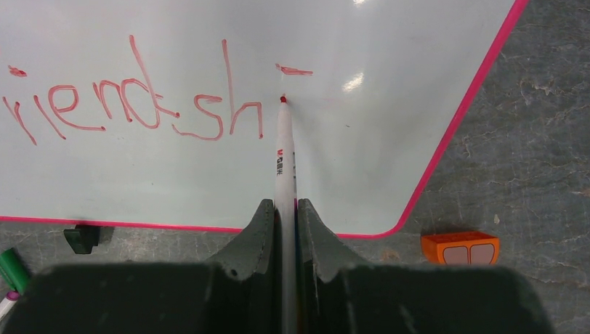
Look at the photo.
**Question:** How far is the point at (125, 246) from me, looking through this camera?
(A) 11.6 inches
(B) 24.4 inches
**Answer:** A

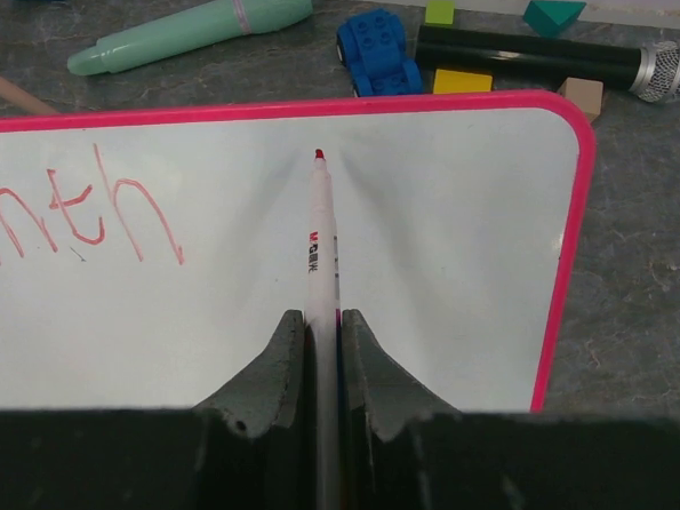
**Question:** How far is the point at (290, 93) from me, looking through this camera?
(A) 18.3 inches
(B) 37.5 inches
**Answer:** A

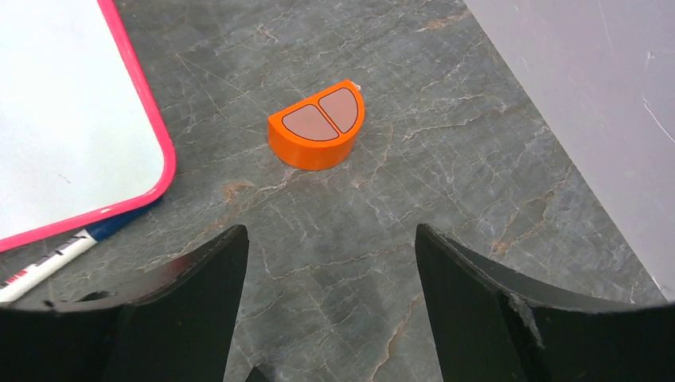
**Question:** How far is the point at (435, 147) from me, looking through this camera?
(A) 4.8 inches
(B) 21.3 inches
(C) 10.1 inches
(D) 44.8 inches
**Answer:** C

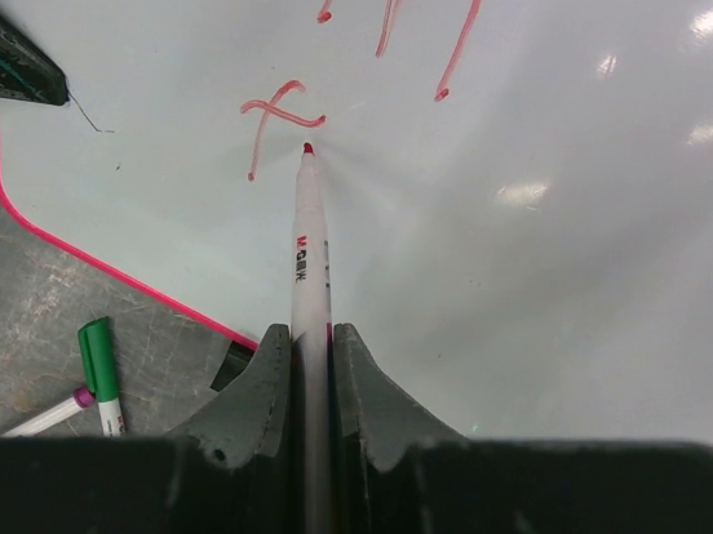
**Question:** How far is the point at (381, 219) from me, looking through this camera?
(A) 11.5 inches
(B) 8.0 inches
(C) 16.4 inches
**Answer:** B

